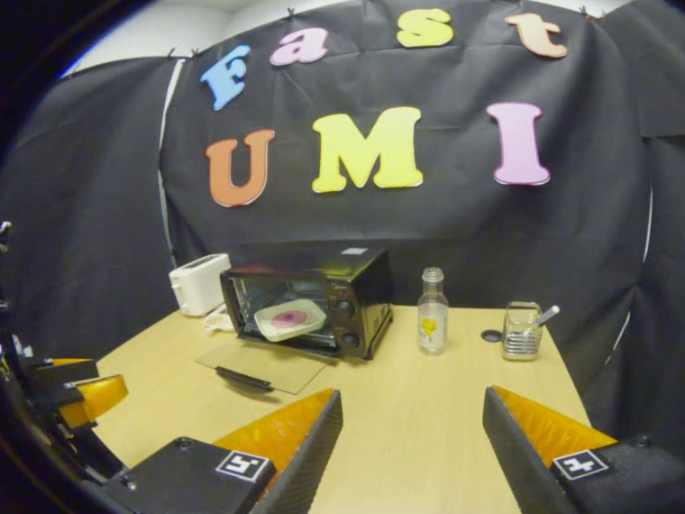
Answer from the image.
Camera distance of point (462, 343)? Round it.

0.56 metres.

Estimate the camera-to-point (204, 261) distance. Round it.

0.99 metres.

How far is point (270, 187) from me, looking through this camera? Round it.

0.94 metres.

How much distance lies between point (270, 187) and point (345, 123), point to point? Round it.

0.34 metres.

